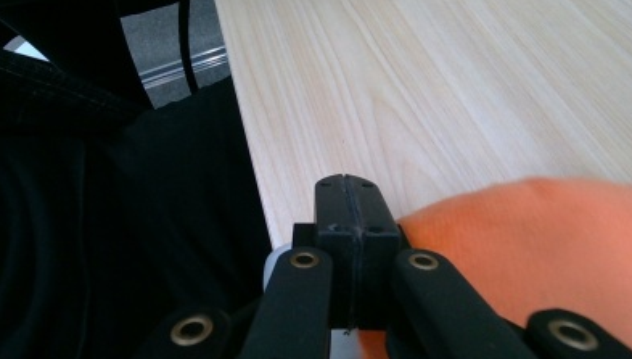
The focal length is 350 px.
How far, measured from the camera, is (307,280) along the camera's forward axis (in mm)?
64

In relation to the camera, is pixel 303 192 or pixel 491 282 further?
pixel 303 192

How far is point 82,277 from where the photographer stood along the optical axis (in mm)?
201

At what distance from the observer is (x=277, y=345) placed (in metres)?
0.050

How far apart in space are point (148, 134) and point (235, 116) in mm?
73

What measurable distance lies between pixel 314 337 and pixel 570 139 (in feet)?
0.512

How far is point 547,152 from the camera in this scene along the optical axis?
0.501 feet

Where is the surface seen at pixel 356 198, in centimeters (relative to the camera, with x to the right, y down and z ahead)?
(1.0, 0.5, 9.2)

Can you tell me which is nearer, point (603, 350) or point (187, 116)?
point (603, 350)

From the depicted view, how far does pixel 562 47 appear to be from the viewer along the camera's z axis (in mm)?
175

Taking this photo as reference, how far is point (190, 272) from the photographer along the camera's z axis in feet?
0.810

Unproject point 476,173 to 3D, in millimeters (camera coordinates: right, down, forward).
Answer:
(70, -3, 153)

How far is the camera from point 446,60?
18.4cm

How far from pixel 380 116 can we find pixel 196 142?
0.160 metres

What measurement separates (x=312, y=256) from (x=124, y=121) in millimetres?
298

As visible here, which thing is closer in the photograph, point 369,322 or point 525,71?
point 369,322

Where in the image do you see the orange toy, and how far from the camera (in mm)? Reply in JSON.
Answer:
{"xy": [547, 250], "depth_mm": 110}

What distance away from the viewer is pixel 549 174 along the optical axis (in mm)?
148
